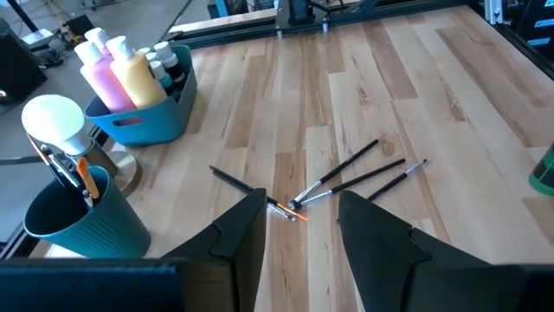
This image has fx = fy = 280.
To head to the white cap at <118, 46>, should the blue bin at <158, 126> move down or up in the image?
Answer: up
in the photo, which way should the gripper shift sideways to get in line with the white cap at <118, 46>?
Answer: left
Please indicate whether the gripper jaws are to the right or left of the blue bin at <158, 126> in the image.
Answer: right
